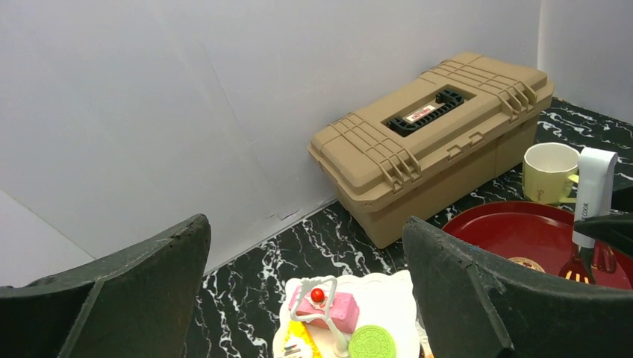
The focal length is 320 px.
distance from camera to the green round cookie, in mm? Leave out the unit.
301
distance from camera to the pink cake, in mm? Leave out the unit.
311
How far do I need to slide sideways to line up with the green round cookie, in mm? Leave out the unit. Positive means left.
-61
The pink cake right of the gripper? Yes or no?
Yes
